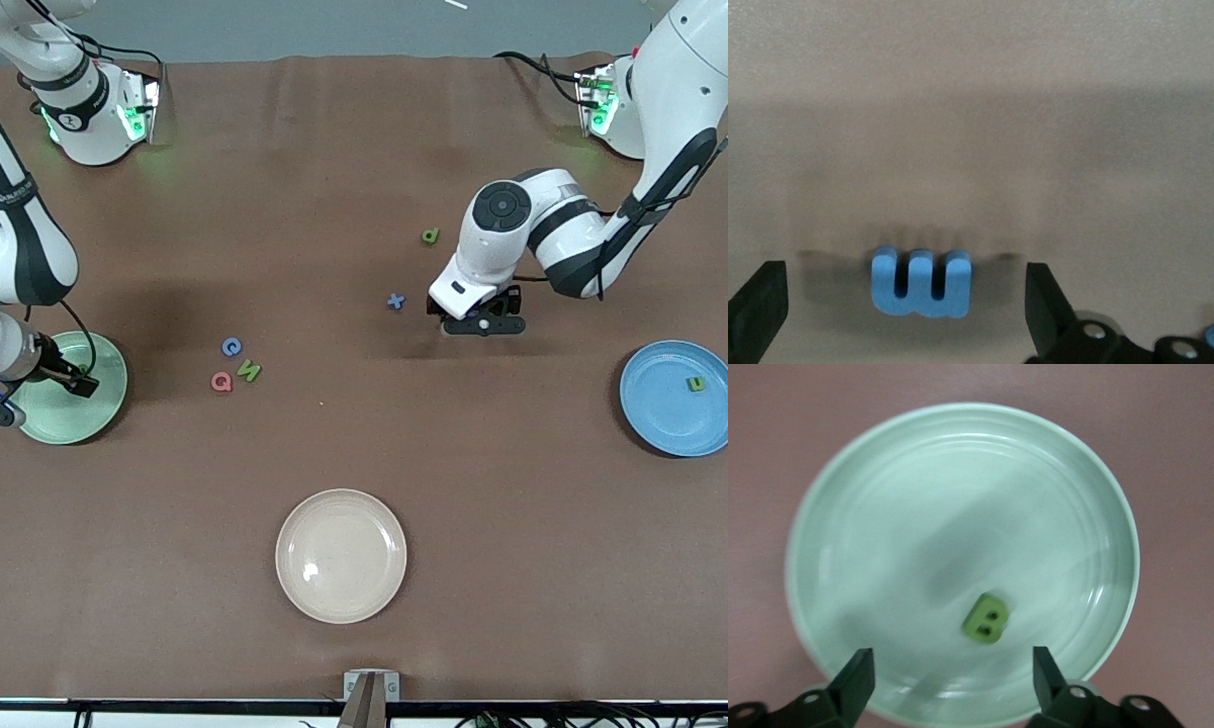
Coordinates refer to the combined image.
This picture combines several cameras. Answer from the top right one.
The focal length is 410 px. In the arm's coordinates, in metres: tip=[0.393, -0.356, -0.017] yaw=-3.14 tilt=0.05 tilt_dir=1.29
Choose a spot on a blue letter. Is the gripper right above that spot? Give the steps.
Blue letter: pixel (920, 283)
Spot straight below the gripper: (906, 286)
Error right in the picture ≈ 0.006 m
Error up in the picture ≈ 0.010 m
Picture right, in the arm's axes = (cos(yaw), sin(yaw)) = (cos(-3.14), sin(-3.14)) = (-1.000, -0.002)
Picture up, in the arm's axes = (-sin(yaw), cos(yaw)) = (0.002, -1.000)
Move = error right × picture right + error up × picture up = 0.006 × (-1.000, -0.002) + 0.010 × (0.002, -1.000) = (-0.006, -0.010) m
New position = tip + move = (0.393, -0.356) + (-0.006, -0.010) = (0.387, -0.366) m
Length of the move = √((-0.006)² + (-0.010)²) = 0.012 m
Lined up (within 0.02 m)? 0.012 < 0.02, so yes
